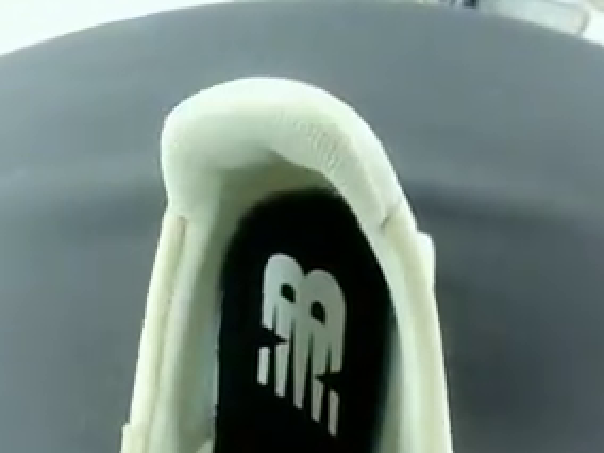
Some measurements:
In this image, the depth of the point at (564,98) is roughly 20.1 cm.
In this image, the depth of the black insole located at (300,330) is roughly 13.7 cm.
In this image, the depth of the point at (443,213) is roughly 19.0 cm.
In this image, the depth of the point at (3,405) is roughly 19.3 cm.
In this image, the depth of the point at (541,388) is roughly 16.3 cm.
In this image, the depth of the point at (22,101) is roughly 25.3 cm.
